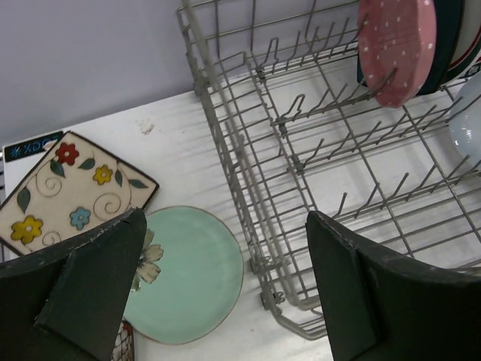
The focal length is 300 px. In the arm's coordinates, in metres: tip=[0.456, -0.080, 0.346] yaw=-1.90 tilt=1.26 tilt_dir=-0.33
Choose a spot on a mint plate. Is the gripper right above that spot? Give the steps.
Mint plate: at (192, 278)
Spot straight below the gripper: (231, 270)
Gap right in the picture ~ -0.061 m
Gap up in the picture ~ -0.011 m
Picture right, in the arm's axes = (cos(yaw), sin(yaw)) = (cos(-1.90), sin(-1.90)) = (-0.323, -0.946)
Picture up, in the arm's axes = (-sin(yaw), cos(yaw)) = (0.946, -0.323)
Move = gap right * picture right + gap up * picture up = -0.061 * (-0.323, -0.946) + (-0.011) * (0.946, -0.323) = (0.009, 0.061) m
New position = tip + move = (0.456, -0.080) + (0.009, 0.061) = (0.465, -0.019) m
Length of the move = sqrt(0.009**2 + 0.061**2) = 0.062 m
Lined up (within 0.02 m)? 0.062 >= 0.02, so no
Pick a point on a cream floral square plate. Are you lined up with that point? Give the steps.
Cream floral square plate: at (71, 188)
Spot straight below the gripper: (231, 270)
Gap right in the picture ~ -0.276 m
Gap up in the picture ~ 0.135 m
Picture right, in the arm's axes = (cos(yaw), sin(yaw)) = (cos(-1.90), sin(-1.90)) = (-0.323, -0.946)
Picture up, in the arm's axes = (-sin(yaw), cos(yaw)) = (0.946, -0.323)
Move = gap right * picture right + gap up * picture up = -0.276 * (-0.323, -0.946) + 0.135 * (0.946, -0.323) = (0.217, 0.217) m
New position = tip + move = (0.456, -0.080) + (0.217, 0.217) = (0.673, 0.137) m
Length of the move = sqrt(0.217**2 + 0.217**2) = 0.307 m
Lined up (within 0.02 m)? 0.307 >= 0.02, so no
